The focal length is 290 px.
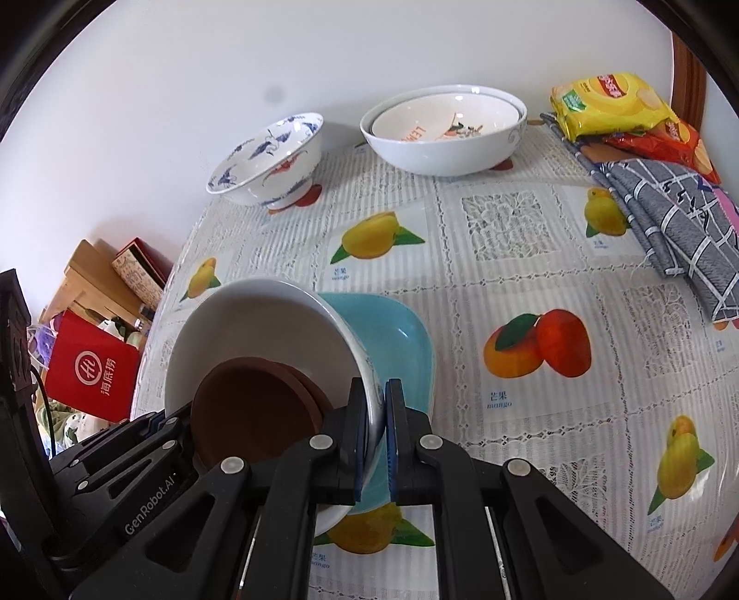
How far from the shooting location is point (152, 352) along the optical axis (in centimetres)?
30.4

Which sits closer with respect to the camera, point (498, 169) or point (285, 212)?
point (498, 169)

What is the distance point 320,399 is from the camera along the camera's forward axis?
118mm

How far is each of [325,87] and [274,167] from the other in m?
0.190

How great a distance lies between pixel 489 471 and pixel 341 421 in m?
0.051

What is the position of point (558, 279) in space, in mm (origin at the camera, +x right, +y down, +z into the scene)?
(147, -29, 195)

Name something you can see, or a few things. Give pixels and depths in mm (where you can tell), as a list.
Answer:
- white bowl (259, 314): 146 mm
- red bag (93, 374)
- grey checked cloth (675, 222)
- blue-patterned bowl (268, 157): 377 mm
- teal plate (402, 342)

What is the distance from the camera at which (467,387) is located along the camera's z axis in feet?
0.592

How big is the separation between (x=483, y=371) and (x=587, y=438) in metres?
0.091

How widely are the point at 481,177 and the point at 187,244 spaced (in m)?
0.463

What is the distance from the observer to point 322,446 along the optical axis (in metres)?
0.076

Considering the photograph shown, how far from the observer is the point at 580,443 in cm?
13.6

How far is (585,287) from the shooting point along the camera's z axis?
18.3 centimetres

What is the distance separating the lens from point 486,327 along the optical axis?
0.645 feet

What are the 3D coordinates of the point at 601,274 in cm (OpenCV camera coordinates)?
(19.0, -3.4, 18.3)

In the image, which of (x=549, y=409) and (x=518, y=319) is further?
(x=518, y=319)

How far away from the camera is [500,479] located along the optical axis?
0.064 meters

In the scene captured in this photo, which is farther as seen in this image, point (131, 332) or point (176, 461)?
point (131, 332)
